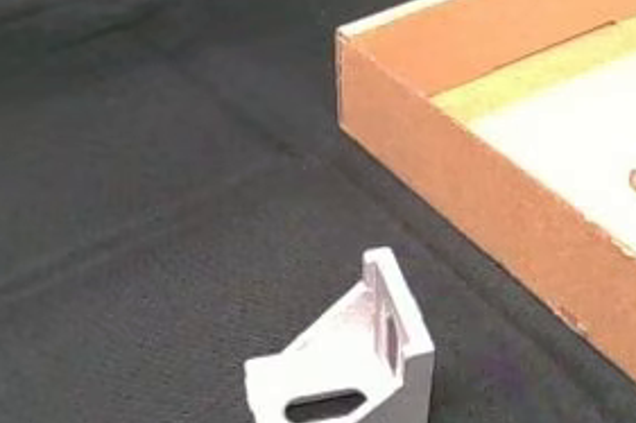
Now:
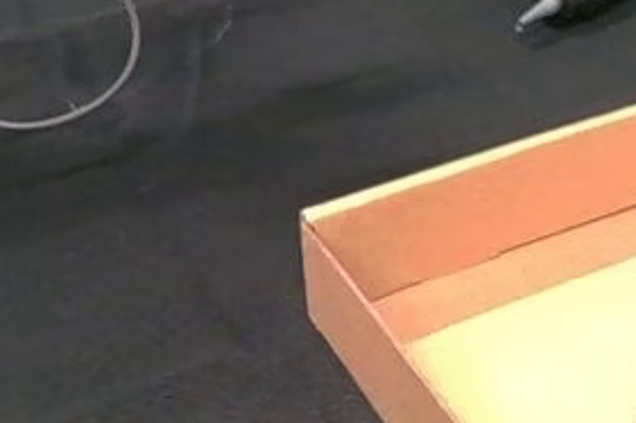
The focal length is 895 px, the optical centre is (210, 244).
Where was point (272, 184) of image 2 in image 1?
[281, 35]
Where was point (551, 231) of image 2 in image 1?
[533, 49]
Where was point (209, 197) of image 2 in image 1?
[227, 47]
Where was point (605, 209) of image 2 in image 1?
[576, 29]
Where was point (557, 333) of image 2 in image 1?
[552, 123]
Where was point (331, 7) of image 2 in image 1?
out of view
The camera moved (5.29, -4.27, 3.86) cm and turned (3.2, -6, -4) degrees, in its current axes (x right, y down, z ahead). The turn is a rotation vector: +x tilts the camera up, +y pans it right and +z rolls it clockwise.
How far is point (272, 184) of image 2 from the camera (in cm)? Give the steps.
In image 1: (281, 35)
Lens distortion: small
Corrected for the turn = (281, 35) rotated by (-3.2, 6, 4) degrees = (388, 93)
Parallax in x = 388 − 272 = 116 px
Pixels from centre = 388 − 210 = 178 px
Depth = (focal length × move right − pixels from centre × move ahead) ÷ parallax = (895 × 5.29 − 178 × 3.86) ÷ 116 = (4734.55 − 687.08) ÷ 116 = 4047.47 ÷ 116 = 34.9 cm
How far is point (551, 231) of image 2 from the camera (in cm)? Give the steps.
In image 1: (533, 49)
Lens distortion: small
Corrected for the turn = (533, 49) rotated by (-3.2, 6, 4) degrees = (651, 120)
Parallax in y = 120 − 231 = -111 px
Pixels from centre = 120 − 244 = -124 px
Depth = (focal length × move down − pixels from centre × move ahead) ÷ parallax = (895 × (-4.27) − (-124) × 3.86) ÷ (-111) = (-3821.65 − (-478.64)) ÷ (-111) = -3343.01 ÷ (-111) = 30.1 cm
